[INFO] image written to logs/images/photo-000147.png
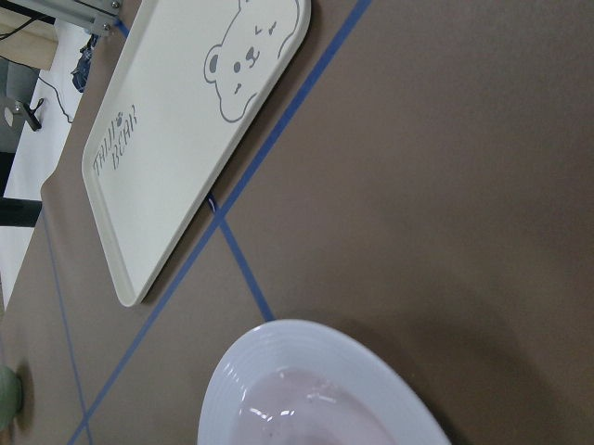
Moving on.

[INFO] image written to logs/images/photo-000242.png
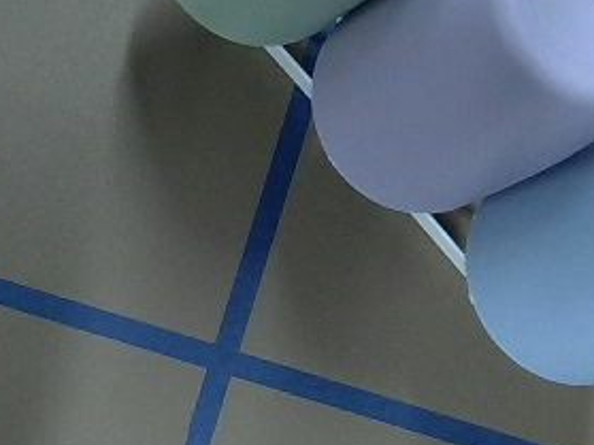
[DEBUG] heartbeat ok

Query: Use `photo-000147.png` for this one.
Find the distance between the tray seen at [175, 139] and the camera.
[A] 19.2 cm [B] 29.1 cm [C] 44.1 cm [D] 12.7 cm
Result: C
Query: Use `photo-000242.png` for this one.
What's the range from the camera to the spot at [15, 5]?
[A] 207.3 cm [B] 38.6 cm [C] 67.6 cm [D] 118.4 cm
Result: B
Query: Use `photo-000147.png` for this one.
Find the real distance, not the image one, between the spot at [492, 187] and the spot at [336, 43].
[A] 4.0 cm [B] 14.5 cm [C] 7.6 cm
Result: B
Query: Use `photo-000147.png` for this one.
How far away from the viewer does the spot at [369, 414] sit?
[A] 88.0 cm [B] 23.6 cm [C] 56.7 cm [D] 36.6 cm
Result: B
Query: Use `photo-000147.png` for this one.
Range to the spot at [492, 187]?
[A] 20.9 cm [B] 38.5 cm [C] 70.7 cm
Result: A
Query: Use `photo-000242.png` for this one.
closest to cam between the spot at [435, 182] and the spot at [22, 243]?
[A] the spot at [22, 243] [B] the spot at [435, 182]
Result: B
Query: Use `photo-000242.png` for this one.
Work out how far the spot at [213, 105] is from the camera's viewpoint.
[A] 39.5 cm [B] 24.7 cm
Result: A
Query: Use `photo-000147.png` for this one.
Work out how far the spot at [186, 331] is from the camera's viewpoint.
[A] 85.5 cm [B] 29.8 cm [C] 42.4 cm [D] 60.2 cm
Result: C
